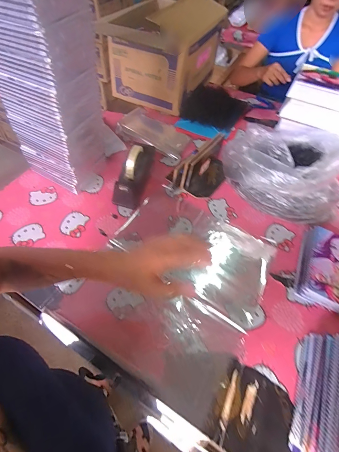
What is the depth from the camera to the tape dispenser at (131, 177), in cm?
74.6
